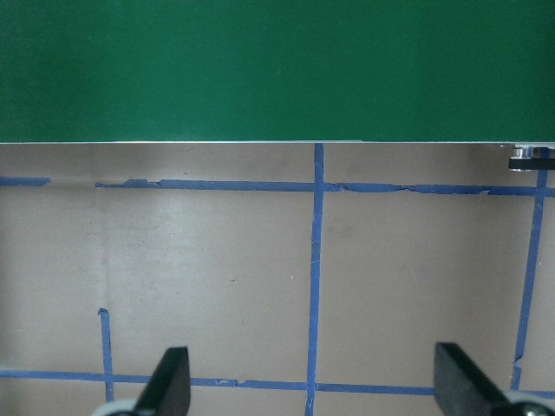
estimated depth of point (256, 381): 48.0 cm
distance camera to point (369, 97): 35.2 cm
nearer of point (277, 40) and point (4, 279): Point (277, 40)
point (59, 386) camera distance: 49.4 cm
